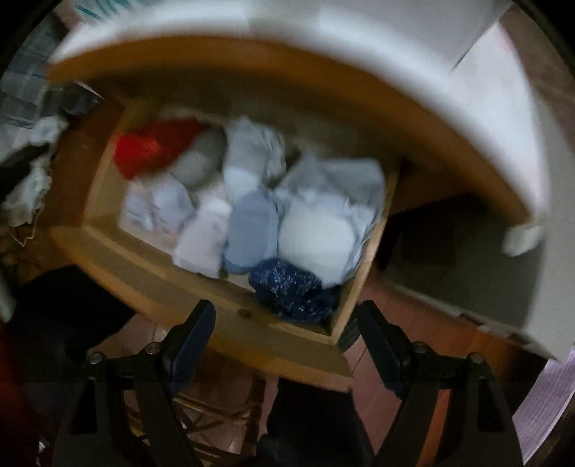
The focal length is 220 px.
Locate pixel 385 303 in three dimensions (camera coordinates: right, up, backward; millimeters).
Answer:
(298, -182, -607)

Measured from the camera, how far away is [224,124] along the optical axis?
280 millimetres

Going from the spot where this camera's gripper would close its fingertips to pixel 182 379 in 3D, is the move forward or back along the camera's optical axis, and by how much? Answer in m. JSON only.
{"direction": "back", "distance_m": 0.063}

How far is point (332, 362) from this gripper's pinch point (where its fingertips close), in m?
0.11

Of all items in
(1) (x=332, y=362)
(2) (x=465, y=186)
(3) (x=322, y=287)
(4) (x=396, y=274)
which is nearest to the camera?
(2) (x=465, y=186)

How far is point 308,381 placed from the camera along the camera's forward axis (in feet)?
0.55

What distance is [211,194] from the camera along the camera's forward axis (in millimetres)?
270

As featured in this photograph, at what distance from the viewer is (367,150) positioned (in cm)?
27.7

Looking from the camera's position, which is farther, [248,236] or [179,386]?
[248,236]

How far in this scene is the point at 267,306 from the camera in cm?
23.7

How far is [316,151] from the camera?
286 mm

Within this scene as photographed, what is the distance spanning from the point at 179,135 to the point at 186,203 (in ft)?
0.30

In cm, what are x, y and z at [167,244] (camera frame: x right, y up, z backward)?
(-16.1, -0.2, -26.9)

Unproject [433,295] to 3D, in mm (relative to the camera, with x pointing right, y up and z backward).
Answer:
(232, -82, -289)

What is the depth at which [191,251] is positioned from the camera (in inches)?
9.70

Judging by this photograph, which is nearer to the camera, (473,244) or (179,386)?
(179,386)

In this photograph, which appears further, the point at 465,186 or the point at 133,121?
the point at 133,121

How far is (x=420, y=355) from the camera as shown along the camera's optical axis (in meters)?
0.07

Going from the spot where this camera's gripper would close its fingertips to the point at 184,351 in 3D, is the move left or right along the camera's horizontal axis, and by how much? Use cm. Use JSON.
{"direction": "left", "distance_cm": 4.1}

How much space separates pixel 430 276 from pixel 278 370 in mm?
296

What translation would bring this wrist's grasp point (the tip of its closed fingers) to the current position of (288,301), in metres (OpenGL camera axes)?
(0.001, -0.022, -0.088)

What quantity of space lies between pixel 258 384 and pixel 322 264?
1.646ft

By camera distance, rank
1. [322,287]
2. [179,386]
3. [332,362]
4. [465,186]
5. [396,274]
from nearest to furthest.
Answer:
[179,386] < [465,186] < [332,362] < [322,287] < [396,274]

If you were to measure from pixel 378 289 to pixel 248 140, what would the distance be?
543 millimetres

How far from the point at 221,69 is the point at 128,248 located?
0.794 feet

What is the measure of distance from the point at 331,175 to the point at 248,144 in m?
0.11

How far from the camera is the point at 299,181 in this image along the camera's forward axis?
0.800ft
